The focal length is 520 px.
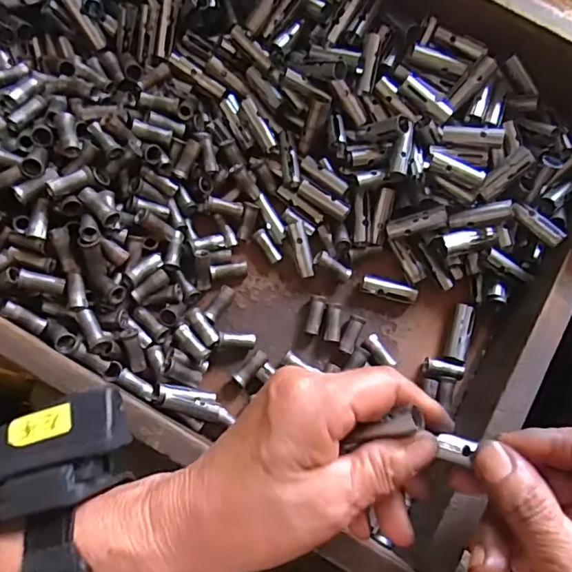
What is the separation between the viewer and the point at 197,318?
32.2 cm

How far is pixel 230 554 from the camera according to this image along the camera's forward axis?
7.97 inches

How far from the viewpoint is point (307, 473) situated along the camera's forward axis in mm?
205

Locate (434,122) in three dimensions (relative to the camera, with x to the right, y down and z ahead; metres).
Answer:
(0.096, -0.105, 0.336)

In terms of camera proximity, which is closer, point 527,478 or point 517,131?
point 527,478

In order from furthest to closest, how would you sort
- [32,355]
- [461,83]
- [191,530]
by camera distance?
[461,83] → [32,355] → [191,530]

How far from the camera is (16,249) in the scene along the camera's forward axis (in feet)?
0.984

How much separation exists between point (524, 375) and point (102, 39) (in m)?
0.345

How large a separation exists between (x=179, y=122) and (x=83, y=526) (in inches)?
9.62

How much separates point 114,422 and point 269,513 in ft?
0.259

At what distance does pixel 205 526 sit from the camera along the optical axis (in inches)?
7.93

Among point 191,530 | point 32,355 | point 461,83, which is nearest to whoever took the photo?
point 191,530

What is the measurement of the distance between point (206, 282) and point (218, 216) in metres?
0.046

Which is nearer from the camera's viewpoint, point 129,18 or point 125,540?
point 125,540

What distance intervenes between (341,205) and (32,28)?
0.789ft

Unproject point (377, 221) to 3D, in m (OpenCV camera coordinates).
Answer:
(0.061, -0.043, 0.347)

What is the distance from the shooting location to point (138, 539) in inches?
8.07

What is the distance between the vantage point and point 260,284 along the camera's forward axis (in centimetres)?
35.1

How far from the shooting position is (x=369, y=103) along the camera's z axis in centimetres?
34.8

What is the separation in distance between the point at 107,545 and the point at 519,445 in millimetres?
178

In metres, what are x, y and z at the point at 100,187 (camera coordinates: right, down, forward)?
(-0.108, -0.057, 0.305)

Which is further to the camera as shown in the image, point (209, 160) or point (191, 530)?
point (209, 160)

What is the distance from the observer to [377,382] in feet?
0.712
